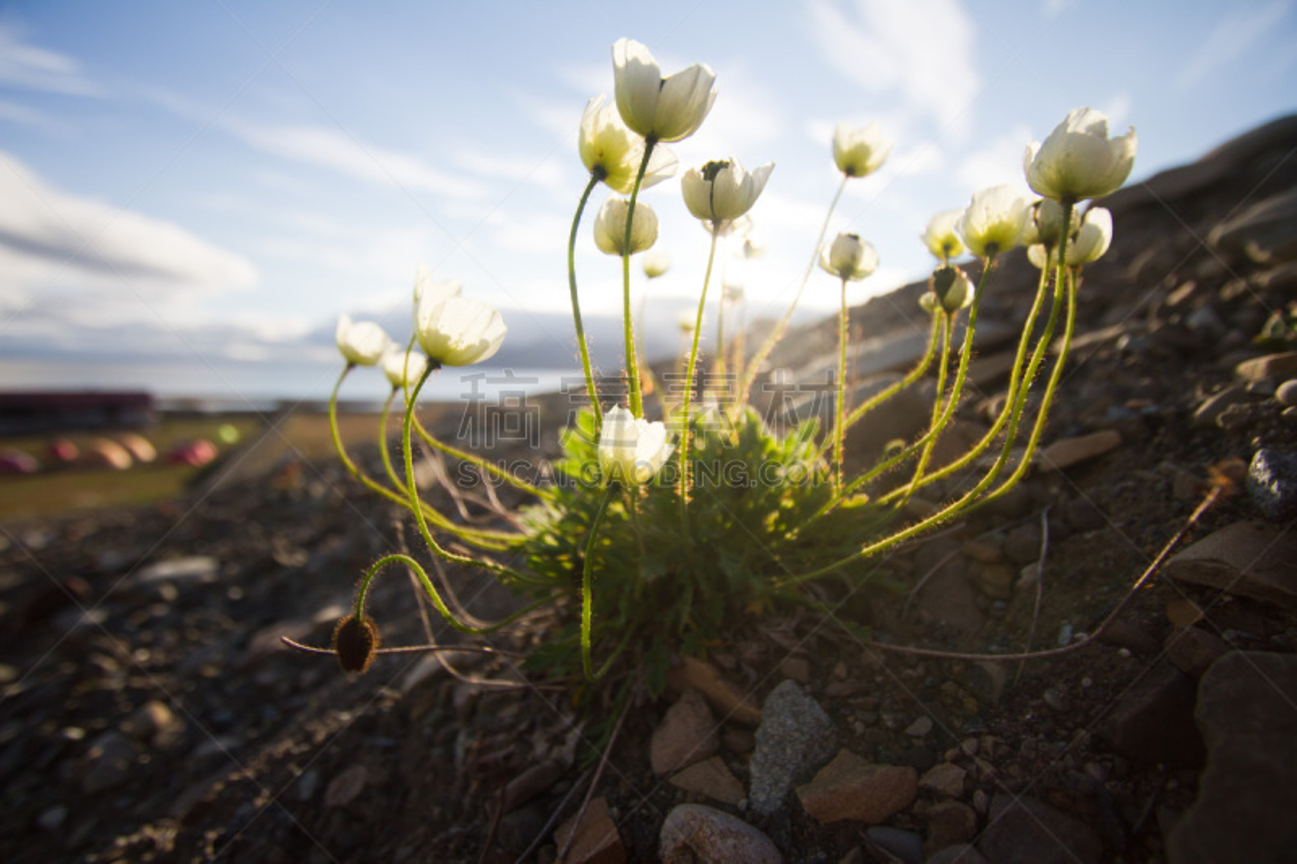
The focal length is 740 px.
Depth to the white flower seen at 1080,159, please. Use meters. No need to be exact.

0.20

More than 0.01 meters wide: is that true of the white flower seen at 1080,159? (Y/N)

Y

